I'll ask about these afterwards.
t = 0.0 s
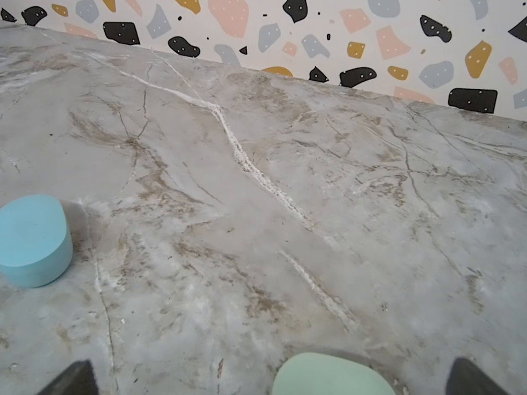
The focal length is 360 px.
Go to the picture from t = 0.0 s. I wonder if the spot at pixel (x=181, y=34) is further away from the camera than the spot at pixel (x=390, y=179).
Yes
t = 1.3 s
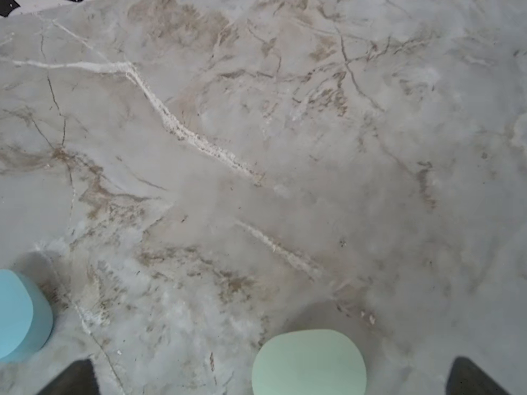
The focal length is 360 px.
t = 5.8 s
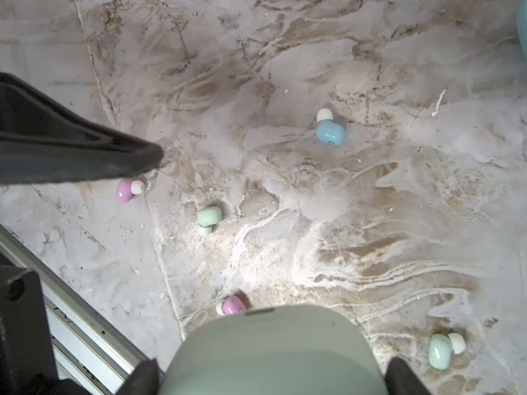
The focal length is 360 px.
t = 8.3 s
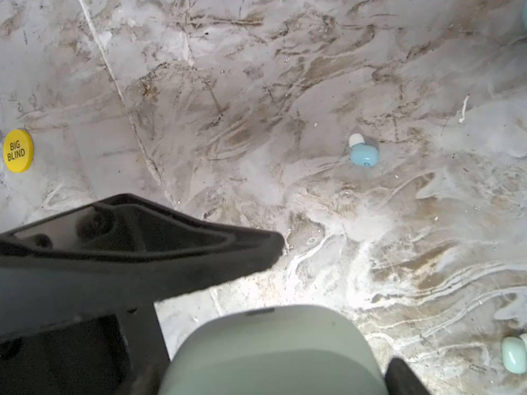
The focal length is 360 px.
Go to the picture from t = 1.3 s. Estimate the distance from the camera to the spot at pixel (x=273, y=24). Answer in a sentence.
Measured from the camera, the spot at pixel (x=273, y=24) is 0.336 metres away.
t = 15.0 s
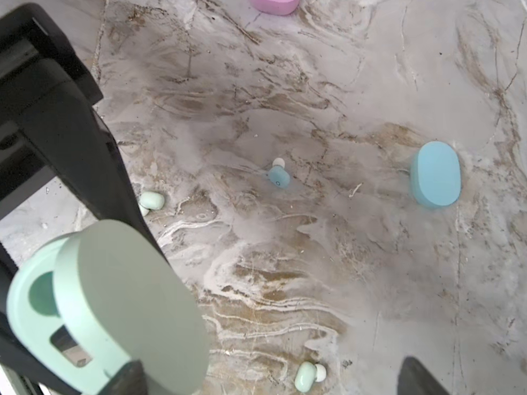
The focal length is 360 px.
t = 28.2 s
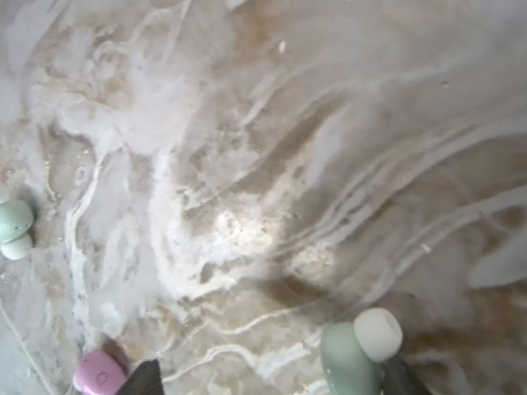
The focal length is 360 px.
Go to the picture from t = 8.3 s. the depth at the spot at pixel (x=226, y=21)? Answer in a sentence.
The spot at pixel (x=226, y=21) lies at roughly 0.327 metres from the camera.
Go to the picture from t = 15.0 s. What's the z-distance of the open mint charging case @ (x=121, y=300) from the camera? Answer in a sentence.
The distance between the lens and the open mint charging case @ (x=121, y=300) is 0.103 metres.
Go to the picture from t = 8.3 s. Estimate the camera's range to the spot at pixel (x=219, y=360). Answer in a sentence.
The distance between the lens and the spot at pixel (x=219, y=360) is 0.086 metres.
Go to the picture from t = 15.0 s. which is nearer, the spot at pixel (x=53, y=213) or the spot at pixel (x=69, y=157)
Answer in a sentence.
Checking the spot at pixel (x=53, y=213) against the spot at pixel (x=69, y=157), the one with less depth is the spot at pixel (x=69, y=157).
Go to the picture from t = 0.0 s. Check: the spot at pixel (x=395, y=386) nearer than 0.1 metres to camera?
No
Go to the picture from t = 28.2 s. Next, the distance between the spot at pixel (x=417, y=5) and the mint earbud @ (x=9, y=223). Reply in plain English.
Straight-line distance, the spot at pixel (x=417, y=5) to the mint earbud @ (x=9, y=223): 0.174 metres.
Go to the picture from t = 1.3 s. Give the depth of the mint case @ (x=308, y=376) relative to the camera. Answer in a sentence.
The range from the camera to the mint case @ (x=308, y=376) is 0.189 metres.
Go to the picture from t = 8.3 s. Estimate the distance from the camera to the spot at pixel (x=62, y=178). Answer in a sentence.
The distance between the lens and the spot at pixel (x=62, y=178) is 0.427 metres.
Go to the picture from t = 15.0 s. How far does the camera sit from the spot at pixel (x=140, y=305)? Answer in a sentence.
Measured from the camera, the spot at pixel (x=140, y=305) is 0.108 metres away.
